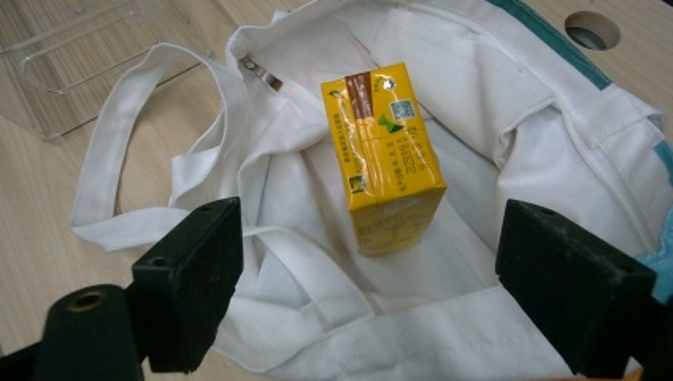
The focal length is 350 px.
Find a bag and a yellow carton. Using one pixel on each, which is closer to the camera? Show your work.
Bag: pixel (545, 137), depth ≈ 21.2 cm
Yellow carton: pixel (394, 183), depth ≈ 13.8 cm
Comparison: 13.8 < 21.2
Closer: yellow carton
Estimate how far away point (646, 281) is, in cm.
6.0
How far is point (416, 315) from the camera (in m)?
0.171
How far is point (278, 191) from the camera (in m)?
0.244
